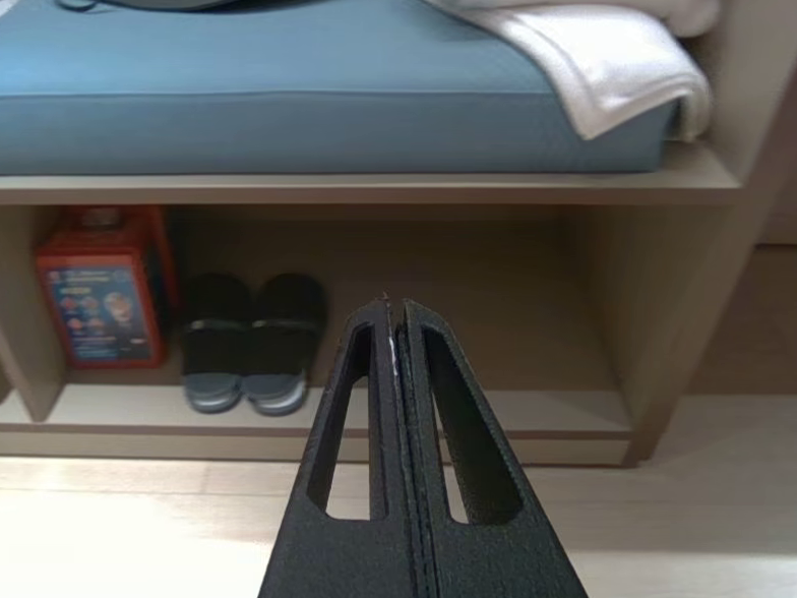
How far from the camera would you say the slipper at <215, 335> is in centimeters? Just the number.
95.3

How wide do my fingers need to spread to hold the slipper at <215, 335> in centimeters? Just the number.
9.6

